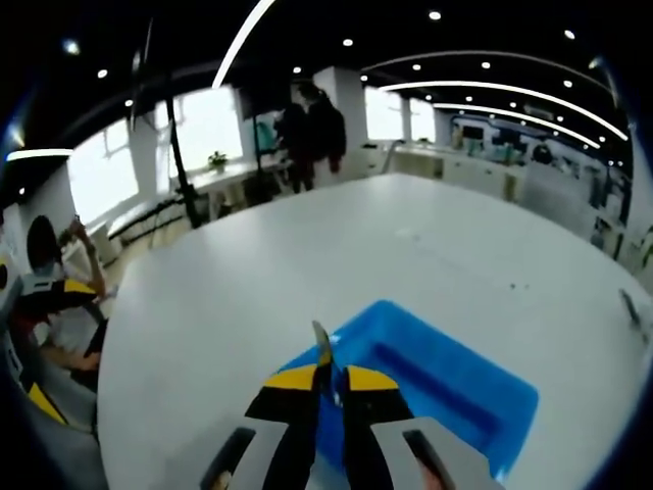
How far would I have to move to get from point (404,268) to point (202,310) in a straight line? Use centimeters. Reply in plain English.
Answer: roughly 30.5 centimetres
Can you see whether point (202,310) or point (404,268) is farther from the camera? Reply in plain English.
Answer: Point (404,268) lies farther out.
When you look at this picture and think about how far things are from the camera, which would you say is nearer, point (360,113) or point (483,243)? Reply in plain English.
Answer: Point (483,243) is nearer.
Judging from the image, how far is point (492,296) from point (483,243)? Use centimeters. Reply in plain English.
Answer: Roughly 16.9 centimetres.
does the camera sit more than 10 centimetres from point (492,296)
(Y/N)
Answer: Y
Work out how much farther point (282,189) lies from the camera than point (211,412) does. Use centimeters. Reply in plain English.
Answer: Point (282,189) is 202.6 centimetres farther back.
